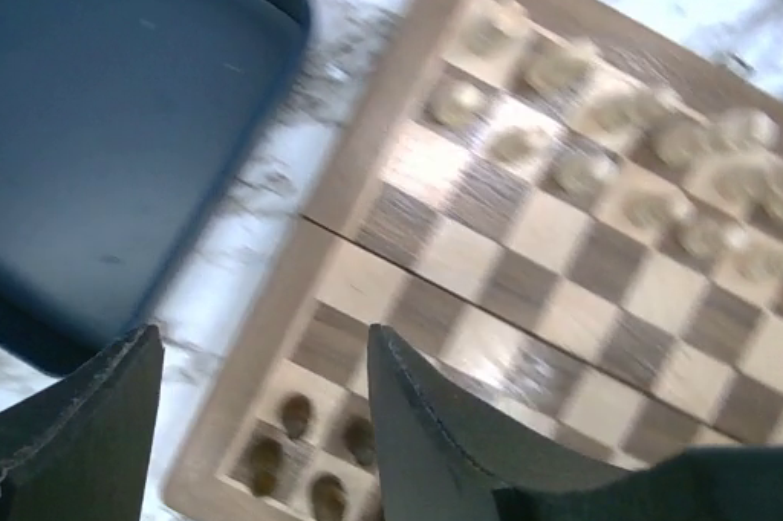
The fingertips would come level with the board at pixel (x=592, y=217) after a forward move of 11.8 cm.
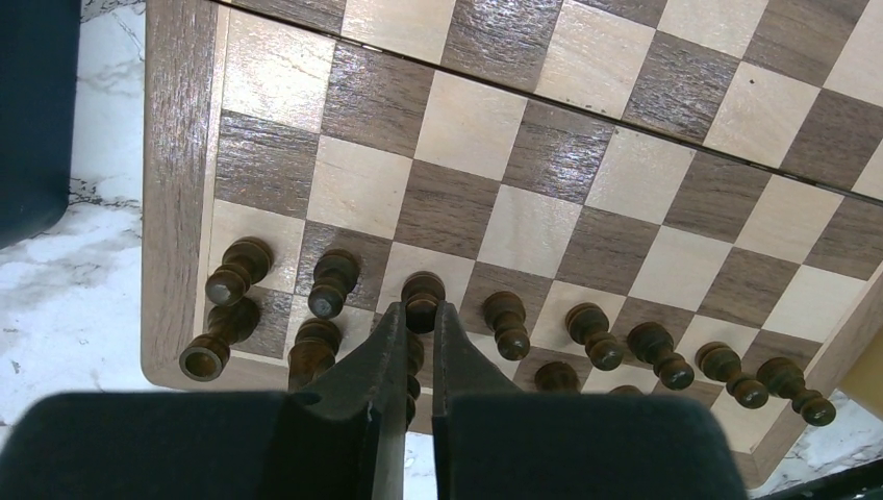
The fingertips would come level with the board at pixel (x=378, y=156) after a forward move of 3.8 cm.
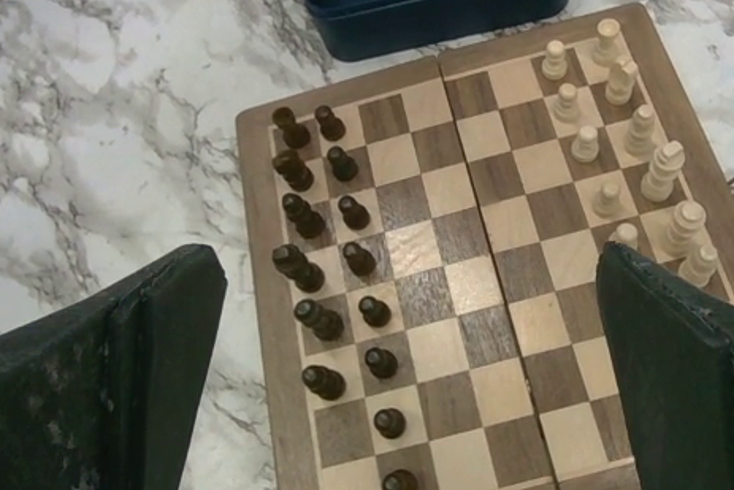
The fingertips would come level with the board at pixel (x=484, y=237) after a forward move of 15.0 cm.
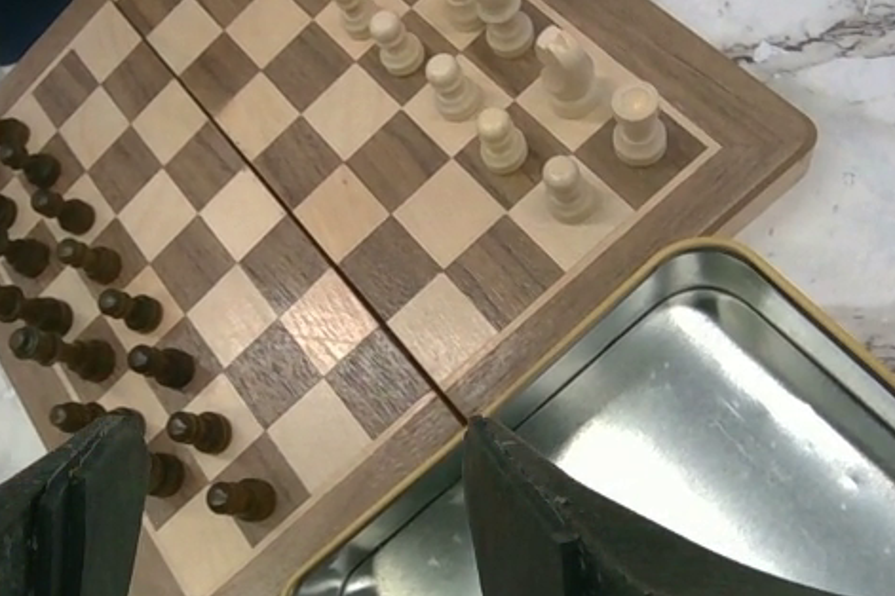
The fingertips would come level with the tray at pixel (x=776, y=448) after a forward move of 5.6 cm.
